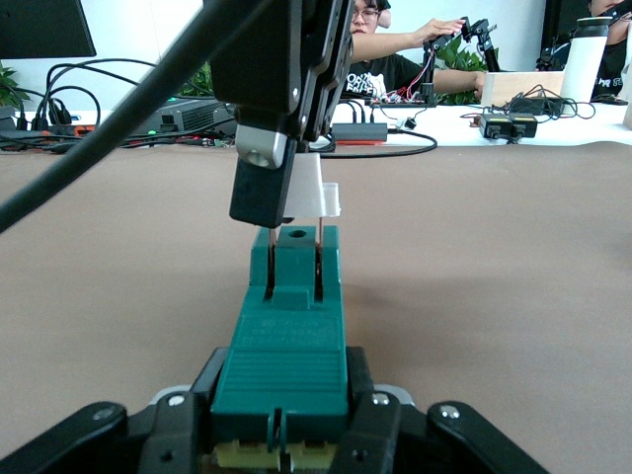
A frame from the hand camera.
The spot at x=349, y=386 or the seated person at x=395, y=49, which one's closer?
the spot at x=349, y=386
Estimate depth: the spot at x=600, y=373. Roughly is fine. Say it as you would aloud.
seven inches
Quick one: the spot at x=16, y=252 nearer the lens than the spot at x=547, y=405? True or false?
false
